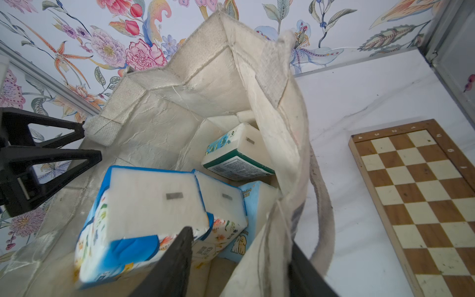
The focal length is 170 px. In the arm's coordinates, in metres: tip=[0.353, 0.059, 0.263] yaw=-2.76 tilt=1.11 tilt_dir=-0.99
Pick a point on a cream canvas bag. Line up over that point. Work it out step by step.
Cream canvas bag: at (226, 83)
Where the gripper would land: (285, 257)
Gap right in the picture ≈ -0.017 m
Gap up in the picture ≈ 0.162 m
Picture right, in the arm's axes = (cos(yaw), sin(yaw)) = (cos(-2.76), sin(-2.76)) = (-0.928, -0.372)
Picture up, in the arm's axes = (-sin(yaw), cos(yaw)) = (0.372, -0.928)
Move = gap right * picture right + gap up * picture up = -0.017 * (-0.928, -0.372) + 0.162 * (0.372, -0.928) = (0.076, -0.144) m
New position = tip + move = (0.353, 0.059) + (0.076, -0.144) = (0.429, -0.085) m
Distance to move = sqrt(0.076^2 + (-0.144)^2) = 0.163 m
Lined up before moving (within 0.02 m)? 0.163 >= 0.02, so no
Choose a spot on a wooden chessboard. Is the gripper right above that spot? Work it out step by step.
Wooden chessboard: at (418, 172)
Where the gripper would land: (285, 257)
Gap right in the picture ≈ 0.216 m
Gap up in the picture ≈ 0.100 m
Picture right, in the arm's axes = (cos(yaw), sin(yaw)) = (cos(-2.76), sin(-2.76)) = (-0.928, -0.372)
Picture up, in the arm's axes = (-sin(yaw), cos(yaw)) = (0.372, -0.928)
Move = gap right * picture right + gap up * picture up = 0.216 * (-0.928, -0.372) + 0.100 * (0.372, -0.928) = (-0.163, -0.173) m
New position = tip + move = (0.353, 0.059) + (-0.163, -0.173) = (0.190, -0.114) m
Distance to move = sqrt((-0.163)^2 + (-0.173)^2) = 0.238 m
Lined up (within 0.02 m)? 0.238 >= 0.02, so no
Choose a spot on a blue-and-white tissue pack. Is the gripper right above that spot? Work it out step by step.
Blue-and-white tissue pack: at (261, 195)
Where the gripper would land: (285, 257)
Gap right in the picture ≈ -0.007 m
Gap up in the picture ≈ 0.061 m
Picture right, in the arm's axes = (cos(yaw), sin(yaw)) = (cos(-2.76), sin(-2.76)) = (-0.928, -0.372)
Picture up, in the arm's axes = (-sin(yaw), cos(yaw)) = (0.372, -0.928)
Move = gap right * picture right + gap up * picture up = -0.007 * (-0.928, -0.372) + 0.061 * (0.372, -0.928) = (0.029, -0.054) m
New position = tip + move = (0.353, 0.059) + (0.029, -0.054) = (0.382, 0.005) m
Distance to move = sqrt(0.029^2 + (-0.054)^2) = 0.061 m
Lined up (within 0.02 m)? 0.061 >= 0.02, so no
